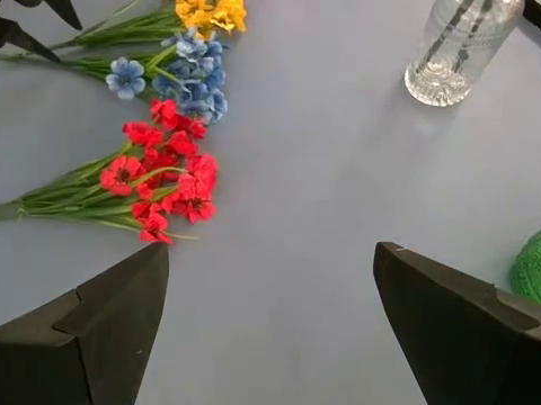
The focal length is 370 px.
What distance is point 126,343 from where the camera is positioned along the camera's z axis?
7.4 centimetres

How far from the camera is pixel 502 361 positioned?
0.07 metres

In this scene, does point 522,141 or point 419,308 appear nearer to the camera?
point 419,308

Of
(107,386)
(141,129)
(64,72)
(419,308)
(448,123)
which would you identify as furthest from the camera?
(64,72)

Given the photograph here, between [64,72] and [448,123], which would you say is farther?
[64,72]

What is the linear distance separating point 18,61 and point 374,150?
425 millimetres

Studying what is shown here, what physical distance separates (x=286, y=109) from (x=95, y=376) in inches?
13.41

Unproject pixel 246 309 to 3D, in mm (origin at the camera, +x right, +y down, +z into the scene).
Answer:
(-20, 86, 295)

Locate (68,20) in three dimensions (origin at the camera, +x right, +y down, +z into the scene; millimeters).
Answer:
(-215, -194, 373)

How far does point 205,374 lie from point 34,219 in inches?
8.52

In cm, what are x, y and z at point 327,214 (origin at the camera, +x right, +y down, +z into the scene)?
(4.9, 1.0, 32.6)

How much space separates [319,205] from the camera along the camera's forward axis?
330mm

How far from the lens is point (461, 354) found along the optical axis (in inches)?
2.98

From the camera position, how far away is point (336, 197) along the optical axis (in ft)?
1.09

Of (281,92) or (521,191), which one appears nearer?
(521,191)

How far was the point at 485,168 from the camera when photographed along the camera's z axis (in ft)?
1.11

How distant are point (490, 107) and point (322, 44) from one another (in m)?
0.18

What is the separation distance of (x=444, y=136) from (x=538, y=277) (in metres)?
0.15

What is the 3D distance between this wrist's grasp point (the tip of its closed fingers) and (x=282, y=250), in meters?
0.21

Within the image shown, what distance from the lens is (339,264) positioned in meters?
0.31

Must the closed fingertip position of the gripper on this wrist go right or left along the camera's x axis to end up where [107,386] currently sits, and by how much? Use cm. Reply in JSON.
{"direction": "left", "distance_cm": 3.4}

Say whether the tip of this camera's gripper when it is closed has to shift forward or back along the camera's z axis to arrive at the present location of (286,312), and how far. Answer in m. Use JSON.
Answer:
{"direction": "forward", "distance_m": 0.184}

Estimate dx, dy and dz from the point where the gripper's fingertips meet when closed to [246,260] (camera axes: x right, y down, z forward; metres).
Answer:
(-0.024, 0.031, 0.202)

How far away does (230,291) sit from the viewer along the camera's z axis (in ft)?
0.99

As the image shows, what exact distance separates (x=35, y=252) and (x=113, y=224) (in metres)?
0.08

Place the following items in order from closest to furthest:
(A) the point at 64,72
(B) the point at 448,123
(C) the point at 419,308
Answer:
(C) the point at 419,308 → (B) the point at 448,123 → (A) the point at 64,72

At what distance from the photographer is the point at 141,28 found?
16.02 inches
